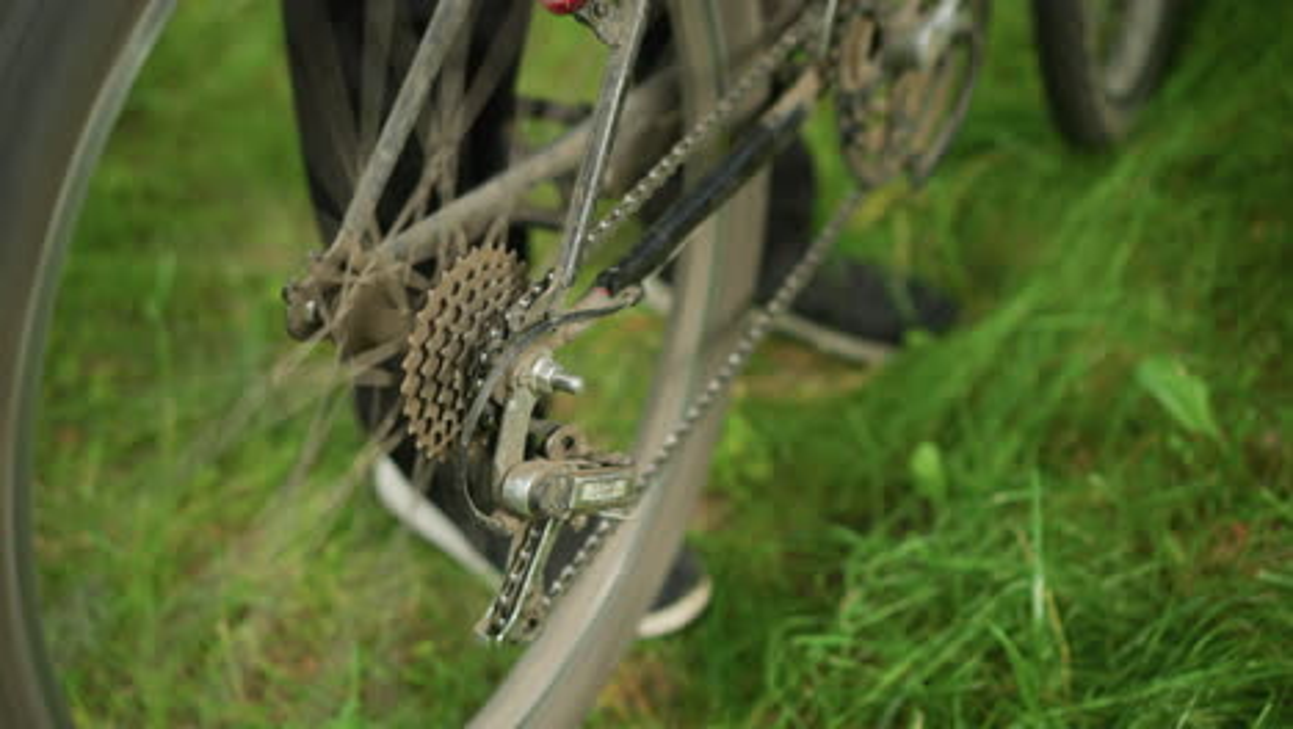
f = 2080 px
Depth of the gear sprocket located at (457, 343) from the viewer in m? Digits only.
1.16
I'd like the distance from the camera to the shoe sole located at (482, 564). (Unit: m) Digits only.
1.45
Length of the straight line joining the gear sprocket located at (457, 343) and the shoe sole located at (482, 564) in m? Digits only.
0.33
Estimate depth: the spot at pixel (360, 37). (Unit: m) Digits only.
1.23
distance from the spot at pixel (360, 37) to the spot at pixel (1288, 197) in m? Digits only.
0.79
